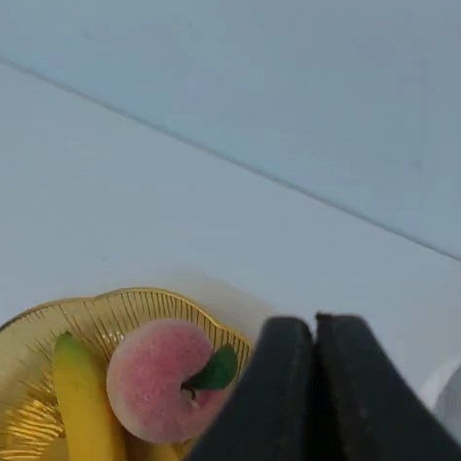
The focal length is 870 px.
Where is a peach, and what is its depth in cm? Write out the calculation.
Location: (156, 380)
Edge pixels: (131, 433), (201, 327)
Size in pixels = √((201 - 131)² + (433 - 327)²) = 127 px
Real size ≈ 7.4 cm
Distance from the camera = focal length × real size / size in pixels = 870 × 7.4 / 127 = 50.7 cm
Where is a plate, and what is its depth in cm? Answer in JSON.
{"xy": [9, 388], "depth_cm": 52.4}
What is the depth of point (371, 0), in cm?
43.9
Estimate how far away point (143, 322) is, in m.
0.57
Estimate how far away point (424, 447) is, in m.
0.07
